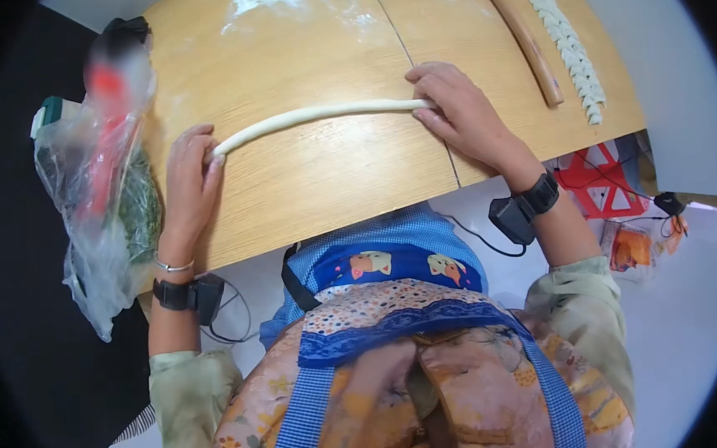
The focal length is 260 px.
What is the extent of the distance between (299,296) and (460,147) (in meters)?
0.313

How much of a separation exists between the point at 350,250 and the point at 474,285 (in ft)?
0.717

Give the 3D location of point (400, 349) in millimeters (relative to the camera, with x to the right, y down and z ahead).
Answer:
(33, 97, 180)

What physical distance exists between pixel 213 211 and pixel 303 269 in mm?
172

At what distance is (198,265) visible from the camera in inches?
12.34

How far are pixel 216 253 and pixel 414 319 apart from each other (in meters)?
0.268

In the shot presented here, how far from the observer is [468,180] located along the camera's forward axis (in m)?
0.297

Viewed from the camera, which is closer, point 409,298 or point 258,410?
point 258,410

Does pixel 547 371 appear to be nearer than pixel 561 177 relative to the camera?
Yes

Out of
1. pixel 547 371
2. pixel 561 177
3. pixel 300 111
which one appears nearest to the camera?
pixel 547 371

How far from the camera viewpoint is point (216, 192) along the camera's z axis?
297 millimetres

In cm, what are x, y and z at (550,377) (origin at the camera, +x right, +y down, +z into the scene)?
(15.3, 12.3, 13.4)

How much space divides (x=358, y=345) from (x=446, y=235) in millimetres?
327

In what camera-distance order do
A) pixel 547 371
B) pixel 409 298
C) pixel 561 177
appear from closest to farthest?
1. pixel 547 371
2. pixel 409 298
3. pixel 561 177

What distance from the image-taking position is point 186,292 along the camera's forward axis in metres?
0.266

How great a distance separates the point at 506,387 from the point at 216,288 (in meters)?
0.324

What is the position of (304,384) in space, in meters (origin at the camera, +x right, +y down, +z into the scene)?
(-0.042, 0.127, 0.172)

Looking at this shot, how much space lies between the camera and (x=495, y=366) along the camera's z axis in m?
0.145

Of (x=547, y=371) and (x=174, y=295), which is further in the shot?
(x=174, y=295)

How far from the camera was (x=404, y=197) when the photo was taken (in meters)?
0.301

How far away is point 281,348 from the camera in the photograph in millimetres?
208

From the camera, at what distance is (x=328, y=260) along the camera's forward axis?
16.30 inches

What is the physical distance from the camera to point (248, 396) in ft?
0.503
